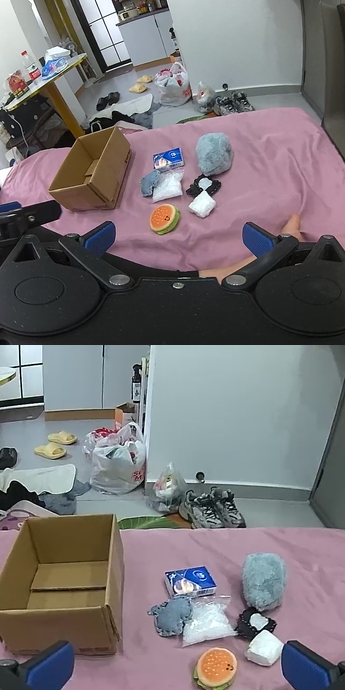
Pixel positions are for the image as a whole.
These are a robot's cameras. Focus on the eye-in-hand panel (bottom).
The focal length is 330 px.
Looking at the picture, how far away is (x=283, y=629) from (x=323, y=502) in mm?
1344

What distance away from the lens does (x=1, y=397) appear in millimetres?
2748

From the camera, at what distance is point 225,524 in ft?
4.472

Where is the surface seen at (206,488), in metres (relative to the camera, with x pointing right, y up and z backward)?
(0.162, 0.138, -1.557)

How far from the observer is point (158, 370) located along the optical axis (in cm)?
131.1

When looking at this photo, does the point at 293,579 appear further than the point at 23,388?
No

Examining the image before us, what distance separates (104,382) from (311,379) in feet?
5.253

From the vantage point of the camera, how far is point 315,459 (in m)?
1.602

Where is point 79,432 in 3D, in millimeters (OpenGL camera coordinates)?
(-657, 622, -2250)

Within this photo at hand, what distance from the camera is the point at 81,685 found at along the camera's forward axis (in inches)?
13.92

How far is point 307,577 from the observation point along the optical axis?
0.538 metres

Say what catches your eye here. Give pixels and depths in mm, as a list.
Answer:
- empty cardboard box (59,589): 479 mm
- pink bed sheet (337,580): 532 mm

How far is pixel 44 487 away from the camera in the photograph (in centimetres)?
158.7

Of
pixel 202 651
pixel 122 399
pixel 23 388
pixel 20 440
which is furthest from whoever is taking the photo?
pixel 23 388

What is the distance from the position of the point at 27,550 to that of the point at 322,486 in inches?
60.75

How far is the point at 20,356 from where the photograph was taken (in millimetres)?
2548

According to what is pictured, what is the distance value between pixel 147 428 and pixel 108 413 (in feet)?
3.703

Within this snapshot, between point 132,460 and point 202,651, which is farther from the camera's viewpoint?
point 132,460
